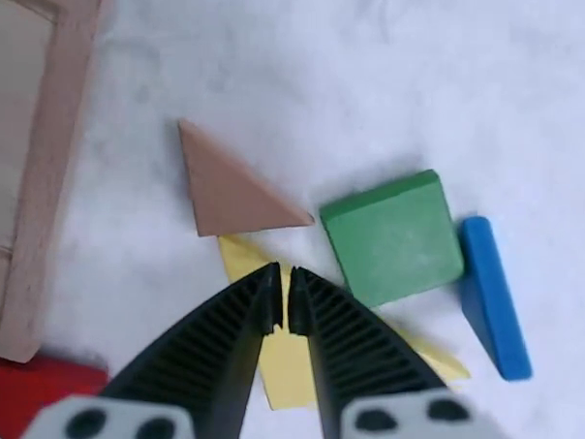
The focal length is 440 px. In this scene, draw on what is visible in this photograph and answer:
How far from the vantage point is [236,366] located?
94 millimetres

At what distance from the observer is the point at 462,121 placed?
0.404 feet

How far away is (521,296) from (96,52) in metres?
0.15

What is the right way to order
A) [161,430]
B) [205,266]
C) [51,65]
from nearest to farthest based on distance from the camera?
[161,430]
[51,65]
[205,266]

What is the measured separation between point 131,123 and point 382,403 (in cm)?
9.8

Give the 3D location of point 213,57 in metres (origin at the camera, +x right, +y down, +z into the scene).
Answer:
(-0.021, -0.044, 0.118)

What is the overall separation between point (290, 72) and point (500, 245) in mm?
83

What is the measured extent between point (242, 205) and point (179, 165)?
0.02 m

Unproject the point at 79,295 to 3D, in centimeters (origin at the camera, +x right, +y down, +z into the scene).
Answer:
(-7.0, 2.5, 14.5)

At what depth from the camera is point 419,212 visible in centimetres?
12.3

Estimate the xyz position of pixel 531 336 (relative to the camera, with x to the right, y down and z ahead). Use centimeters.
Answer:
(8.1, 4.0, 14.8)

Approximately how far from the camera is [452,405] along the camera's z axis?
74 mm

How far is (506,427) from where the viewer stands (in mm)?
163

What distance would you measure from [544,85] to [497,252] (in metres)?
0.05

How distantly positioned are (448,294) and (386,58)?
7.7cm

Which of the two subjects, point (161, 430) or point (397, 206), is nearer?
point (161, 430)

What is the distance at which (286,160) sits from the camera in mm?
128

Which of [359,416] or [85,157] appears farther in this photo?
[85,157]

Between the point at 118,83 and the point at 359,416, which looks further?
the point at 118,83

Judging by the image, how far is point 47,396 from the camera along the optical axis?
0.15m

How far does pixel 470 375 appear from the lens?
154 mm

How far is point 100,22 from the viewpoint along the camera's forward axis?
11.0 centimetres

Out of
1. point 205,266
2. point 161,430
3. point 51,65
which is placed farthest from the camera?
point 205,266
